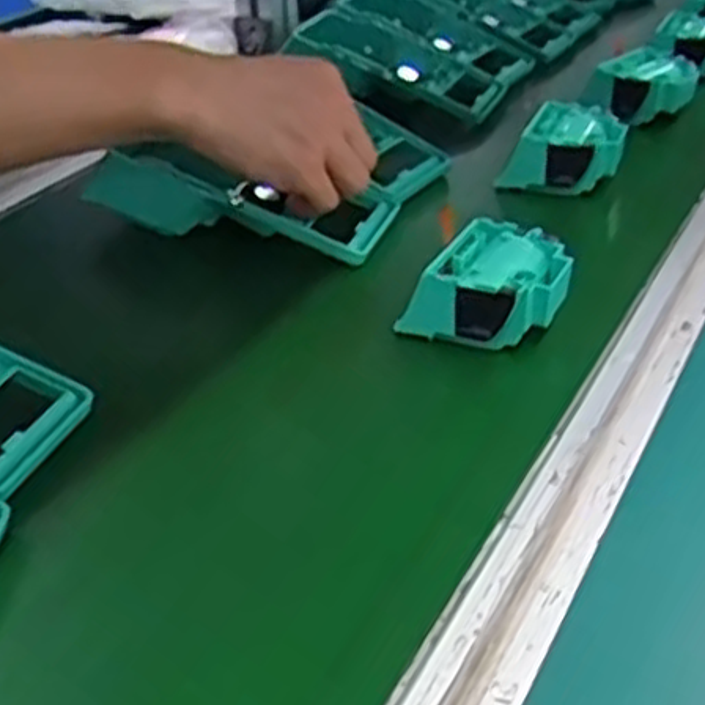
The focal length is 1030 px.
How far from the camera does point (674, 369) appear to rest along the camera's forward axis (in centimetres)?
50.0

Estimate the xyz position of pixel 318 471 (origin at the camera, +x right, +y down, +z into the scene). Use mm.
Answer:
(-25, 88, 758)

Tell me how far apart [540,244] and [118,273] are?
11.32 inches

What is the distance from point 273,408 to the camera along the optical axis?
73.7 centimetres

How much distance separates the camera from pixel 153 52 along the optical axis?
56.6 centimetres

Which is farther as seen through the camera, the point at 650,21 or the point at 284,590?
the point at 650,21

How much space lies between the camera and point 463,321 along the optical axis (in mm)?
519

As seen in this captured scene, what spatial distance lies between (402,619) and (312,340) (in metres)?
0.25

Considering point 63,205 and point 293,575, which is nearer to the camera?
point 63,205

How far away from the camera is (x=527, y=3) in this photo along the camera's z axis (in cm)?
103.4

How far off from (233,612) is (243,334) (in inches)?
9.33

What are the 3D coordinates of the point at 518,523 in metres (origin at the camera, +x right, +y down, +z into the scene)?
(0.068, 0.070, 0.411)

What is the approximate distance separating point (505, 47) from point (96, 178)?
1.444 ft

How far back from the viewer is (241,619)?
0.80 meters

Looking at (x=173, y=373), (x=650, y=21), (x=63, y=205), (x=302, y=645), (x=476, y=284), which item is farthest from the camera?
(x=650, y=21)

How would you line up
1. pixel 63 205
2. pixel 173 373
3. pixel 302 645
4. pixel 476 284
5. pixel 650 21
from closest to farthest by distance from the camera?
pixel 476 284 → pixel 63 205 → pixel 173 373 → pixel 302 645 → pixel 650 21

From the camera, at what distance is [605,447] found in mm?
450

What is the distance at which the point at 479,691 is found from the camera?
1.116 feet

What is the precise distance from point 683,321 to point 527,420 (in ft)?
0.59

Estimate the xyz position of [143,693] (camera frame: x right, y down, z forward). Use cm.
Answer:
(-16.1, 26.5, 79.8)

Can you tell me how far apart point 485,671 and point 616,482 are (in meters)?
0.12

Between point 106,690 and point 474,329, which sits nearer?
point 474,329

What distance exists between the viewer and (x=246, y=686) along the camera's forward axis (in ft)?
2.65
